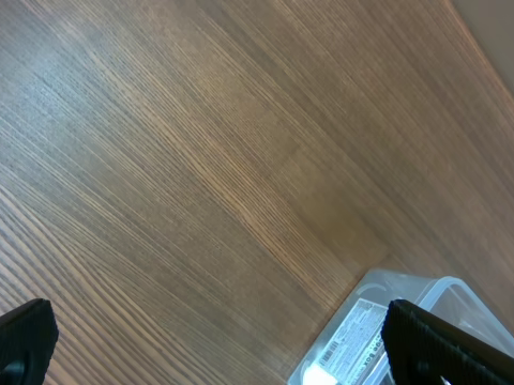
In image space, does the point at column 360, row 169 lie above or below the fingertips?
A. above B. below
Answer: A
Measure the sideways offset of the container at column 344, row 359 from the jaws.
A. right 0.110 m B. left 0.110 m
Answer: A
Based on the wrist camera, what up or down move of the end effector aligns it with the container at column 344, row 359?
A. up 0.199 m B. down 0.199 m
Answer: B
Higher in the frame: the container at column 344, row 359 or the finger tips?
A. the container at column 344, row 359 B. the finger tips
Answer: B
